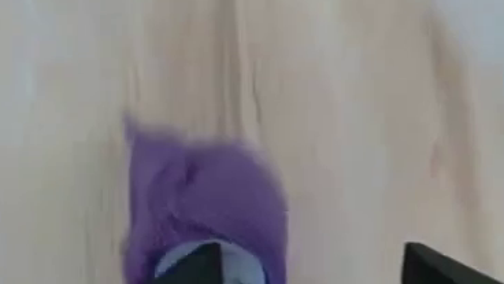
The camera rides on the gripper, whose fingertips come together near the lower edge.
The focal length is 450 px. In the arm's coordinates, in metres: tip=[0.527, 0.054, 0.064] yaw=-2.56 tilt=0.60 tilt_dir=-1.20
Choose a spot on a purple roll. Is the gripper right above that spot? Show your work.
Purple roll: pixel (207, 195)
Where the gripper would land: (275, 279)
Error right in the image ~ -0.027 m
Error up in the image ~ 0.019 m
Image right, in the arm's axes = (cos(yaw), sin(yaw)) = (cos(-2.56), sin(-2.56)) = (-0.836, -0.549)
Image up, in the arm's axes = (-sin(yaw), cos(yaw)) = (0.549, -0.836)
Move = error right * image right + error up * image up = -0.027 * (-0.836, -0.549) + 0.019 * (0.549, -0.836) = (0.033, -0.001) m
Goal = tip + move = (0.527, 0.054) + (0.033, -0.001) = (0.560, 0.053) m
Distance to move = sqrt(0.033**2 + (-0.001)**2) = 0.033 m
Lined up (within 0.02 m)? 0.033 >= 0.02, so no
